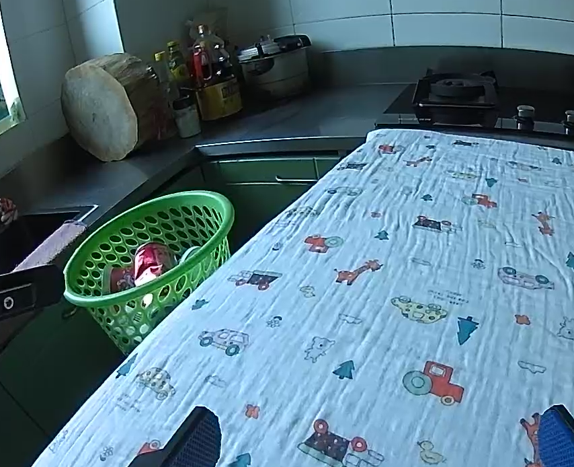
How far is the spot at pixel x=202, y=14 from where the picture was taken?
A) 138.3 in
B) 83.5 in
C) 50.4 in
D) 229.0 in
C

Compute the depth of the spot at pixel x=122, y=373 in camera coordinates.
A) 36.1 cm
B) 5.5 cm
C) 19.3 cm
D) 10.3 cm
A

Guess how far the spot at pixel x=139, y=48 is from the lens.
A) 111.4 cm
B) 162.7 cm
A

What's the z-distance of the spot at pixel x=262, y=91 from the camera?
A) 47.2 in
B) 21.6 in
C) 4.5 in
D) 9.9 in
A

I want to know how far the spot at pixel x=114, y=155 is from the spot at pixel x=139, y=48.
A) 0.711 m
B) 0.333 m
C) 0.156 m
B

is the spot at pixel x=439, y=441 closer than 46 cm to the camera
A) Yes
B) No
A

